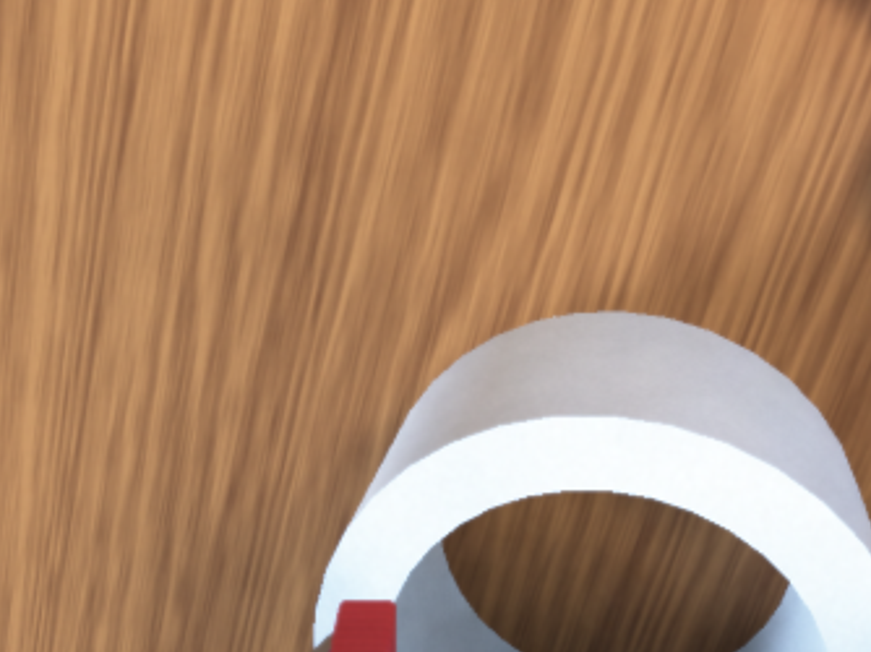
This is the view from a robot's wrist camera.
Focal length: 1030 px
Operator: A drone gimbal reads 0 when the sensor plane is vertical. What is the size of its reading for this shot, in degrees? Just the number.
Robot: 66
